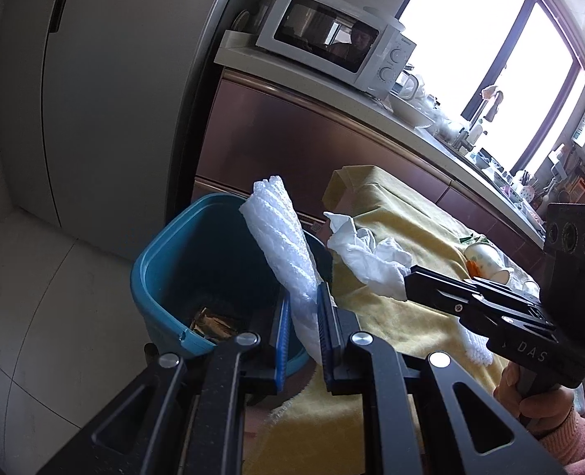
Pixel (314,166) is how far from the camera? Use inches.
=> Its depth is about 25.9 inches.
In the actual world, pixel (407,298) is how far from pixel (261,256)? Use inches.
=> My estimate is 9.5 inches.
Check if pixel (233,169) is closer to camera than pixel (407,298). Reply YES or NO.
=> NO
